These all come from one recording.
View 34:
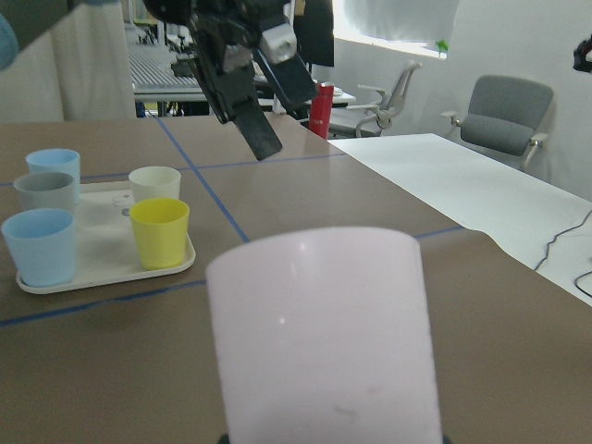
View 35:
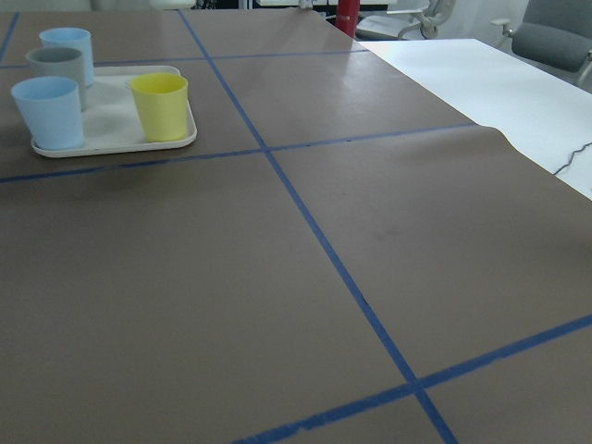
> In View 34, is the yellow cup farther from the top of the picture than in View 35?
Yes.
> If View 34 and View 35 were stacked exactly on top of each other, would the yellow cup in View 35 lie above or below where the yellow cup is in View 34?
Above.
